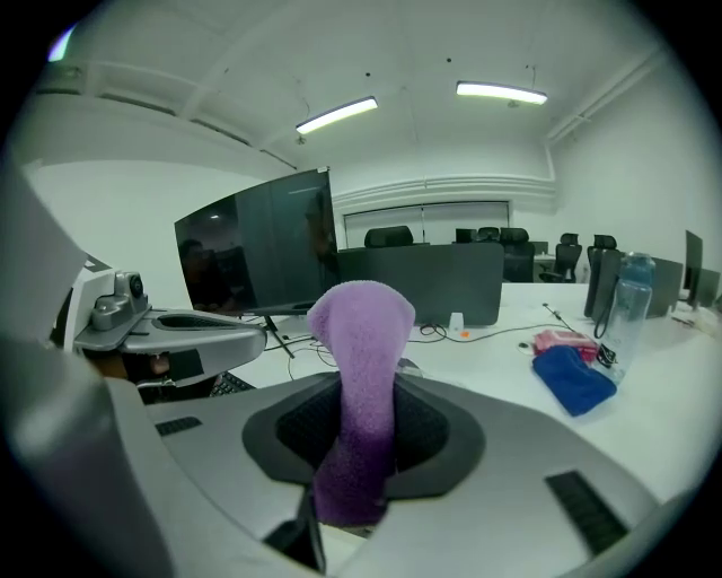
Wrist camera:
Of point column 493, row 181 and the cloth located at column 362, row 384, the camera is closer to the cloth located at column 362, row 384.
A string stretched from point column 396, row 241 to point column 376, row 183 would measure 238 cm.
By my estimate, point column 396, row 241 is 121 cm from the camera.
Point column 439, row 263 has a depth from the camera of 44 cm.
Looking at point column 390, row 365 and point column 411, row 176, the camera sits closer to point column 390, row 365.
The cloth located at column 362, row 384 and point column 411, row 176 sit about 341 cm from each other.
In this image, the depth of point column 430, row 146 is roughly 236 cm.
Point column 376, row 183 lies at roughly 292 cm from the camera.
